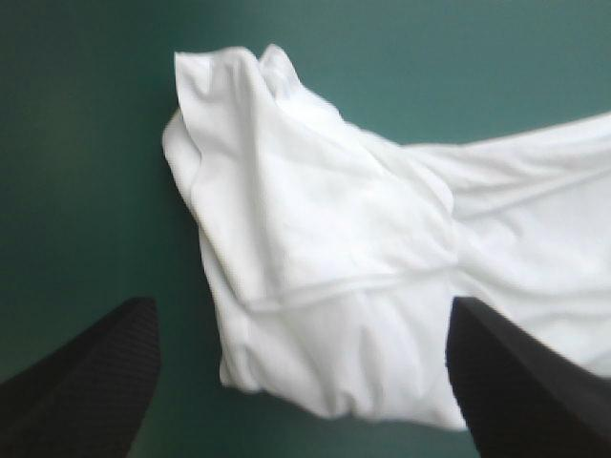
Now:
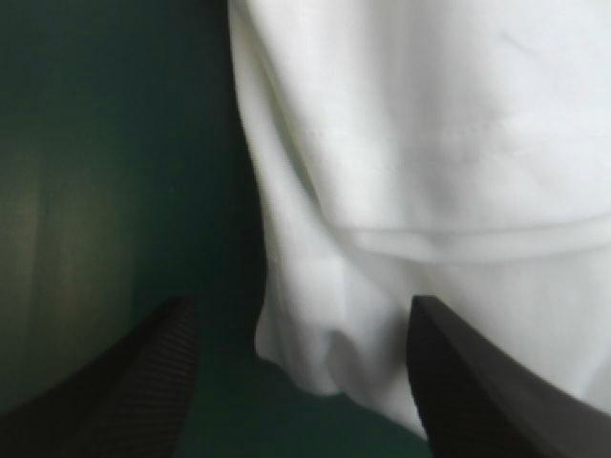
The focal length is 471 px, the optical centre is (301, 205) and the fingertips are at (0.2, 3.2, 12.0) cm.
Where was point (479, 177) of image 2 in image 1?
[285, 273]
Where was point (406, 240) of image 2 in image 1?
[269, 303]
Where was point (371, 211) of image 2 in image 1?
[255, 293]
